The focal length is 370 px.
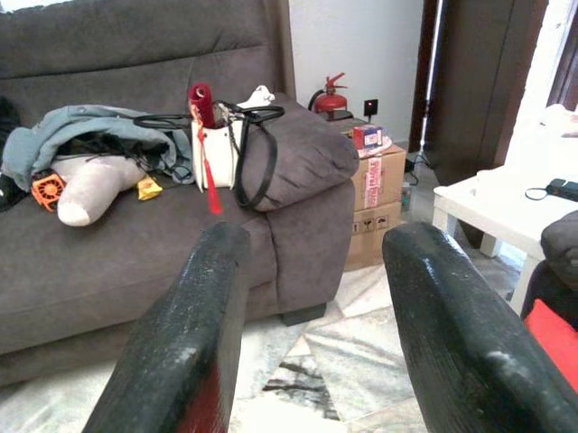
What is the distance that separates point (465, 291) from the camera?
0.065m

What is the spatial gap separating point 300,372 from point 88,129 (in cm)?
81.3

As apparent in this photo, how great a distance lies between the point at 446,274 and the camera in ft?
0.230

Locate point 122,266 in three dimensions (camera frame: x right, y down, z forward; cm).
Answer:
(-36.7, 11.1, 80.4)

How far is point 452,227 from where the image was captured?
107.0cm

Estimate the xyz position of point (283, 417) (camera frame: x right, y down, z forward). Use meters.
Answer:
(-0.016, 0.481, 0.872)

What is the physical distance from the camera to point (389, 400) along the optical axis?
2.923 ft

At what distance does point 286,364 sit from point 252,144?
59.1 centimetres

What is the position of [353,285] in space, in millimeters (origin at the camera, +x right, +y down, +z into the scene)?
(213, 233, 1228)

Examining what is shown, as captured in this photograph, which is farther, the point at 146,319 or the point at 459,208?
the point at 459,208

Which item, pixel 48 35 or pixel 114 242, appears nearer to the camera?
pixel 114 242

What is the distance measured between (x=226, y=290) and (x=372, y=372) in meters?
0.999

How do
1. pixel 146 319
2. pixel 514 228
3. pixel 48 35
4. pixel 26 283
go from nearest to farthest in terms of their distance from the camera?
pixel 146 319 → pixel 26 283 → pixel 514 228 → pixel 48 35

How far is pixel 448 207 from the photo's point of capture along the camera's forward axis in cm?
102.8

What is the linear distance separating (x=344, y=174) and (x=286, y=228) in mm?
191

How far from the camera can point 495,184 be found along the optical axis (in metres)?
0.984

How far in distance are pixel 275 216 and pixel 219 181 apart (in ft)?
0.604

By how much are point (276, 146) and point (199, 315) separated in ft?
2.697

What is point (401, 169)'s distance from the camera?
3.804 feet

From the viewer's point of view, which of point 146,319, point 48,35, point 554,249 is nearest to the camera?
point 146,319

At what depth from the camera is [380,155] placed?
43.89 inches

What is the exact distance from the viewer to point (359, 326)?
3.563 feet
